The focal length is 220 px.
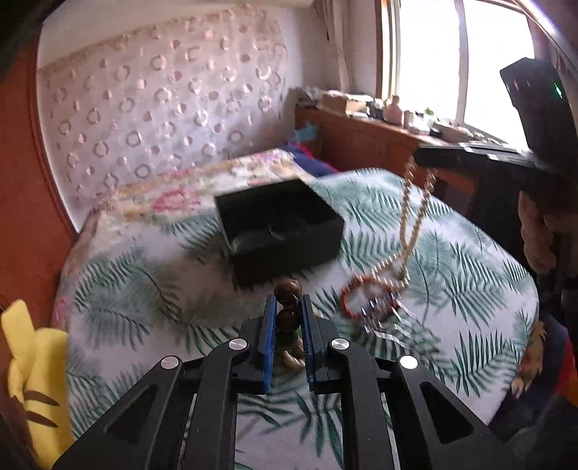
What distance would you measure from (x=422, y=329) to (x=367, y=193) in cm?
28.2

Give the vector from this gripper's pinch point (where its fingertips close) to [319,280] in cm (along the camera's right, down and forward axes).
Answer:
(3.5, 0.4, 11.5)

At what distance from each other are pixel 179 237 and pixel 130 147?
1.827m

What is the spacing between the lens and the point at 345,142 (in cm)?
161.2

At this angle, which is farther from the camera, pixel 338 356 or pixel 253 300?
pixel 253 300

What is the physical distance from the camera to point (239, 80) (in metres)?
1.550

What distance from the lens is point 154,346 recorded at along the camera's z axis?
179mm

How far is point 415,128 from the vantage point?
44.28 inches

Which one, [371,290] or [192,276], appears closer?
[371,290]

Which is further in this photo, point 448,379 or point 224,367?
point 448,379

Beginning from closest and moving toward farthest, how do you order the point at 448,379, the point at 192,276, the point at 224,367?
the point at 224,367, the point at 448,379, the point at 192,276

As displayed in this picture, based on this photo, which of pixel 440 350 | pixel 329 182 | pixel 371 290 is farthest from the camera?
pixel 329 182

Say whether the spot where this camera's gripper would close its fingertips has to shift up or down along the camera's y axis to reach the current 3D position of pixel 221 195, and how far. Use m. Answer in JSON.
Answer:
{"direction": "up", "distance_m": 0.103}

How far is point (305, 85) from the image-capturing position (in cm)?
185.2

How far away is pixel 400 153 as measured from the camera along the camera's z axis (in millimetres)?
1231

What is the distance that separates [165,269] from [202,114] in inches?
74.49

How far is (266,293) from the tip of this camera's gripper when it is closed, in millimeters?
107

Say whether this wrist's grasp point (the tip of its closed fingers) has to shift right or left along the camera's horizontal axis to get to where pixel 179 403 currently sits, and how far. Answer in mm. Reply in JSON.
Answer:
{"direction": "left", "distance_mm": 34}

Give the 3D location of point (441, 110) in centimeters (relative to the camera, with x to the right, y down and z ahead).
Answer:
(121.1, -106.6, 118.9)

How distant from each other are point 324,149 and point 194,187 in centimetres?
126.7

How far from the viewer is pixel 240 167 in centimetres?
126.2

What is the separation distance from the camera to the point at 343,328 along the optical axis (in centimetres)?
19.9

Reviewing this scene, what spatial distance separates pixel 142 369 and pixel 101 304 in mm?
126

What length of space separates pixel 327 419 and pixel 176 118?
2097mm

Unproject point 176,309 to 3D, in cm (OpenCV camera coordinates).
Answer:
(-12.3, 6.9, 21.6)

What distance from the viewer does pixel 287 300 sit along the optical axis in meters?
0.117

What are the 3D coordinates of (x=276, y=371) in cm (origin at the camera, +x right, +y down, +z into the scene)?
(-1.0, 10.7, 16.9)
